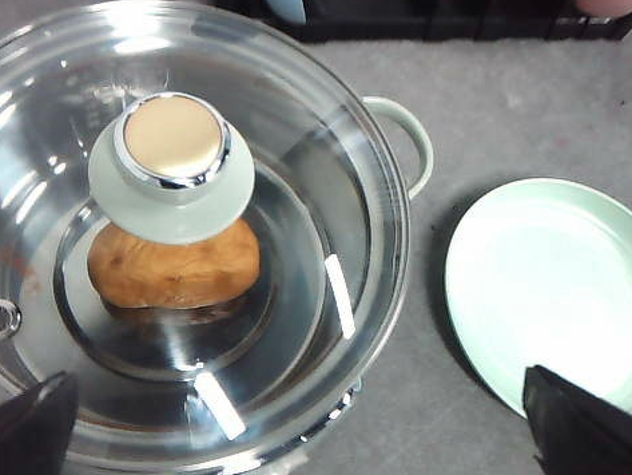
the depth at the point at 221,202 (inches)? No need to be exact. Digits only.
10

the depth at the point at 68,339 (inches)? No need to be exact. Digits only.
14

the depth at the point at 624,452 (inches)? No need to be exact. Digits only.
3

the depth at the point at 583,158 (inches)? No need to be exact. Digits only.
22

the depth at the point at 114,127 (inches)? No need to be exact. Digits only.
10

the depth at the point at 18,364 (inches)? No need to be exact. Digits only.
11

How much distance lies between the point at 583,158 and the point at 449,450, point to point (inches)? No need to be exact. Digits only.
12

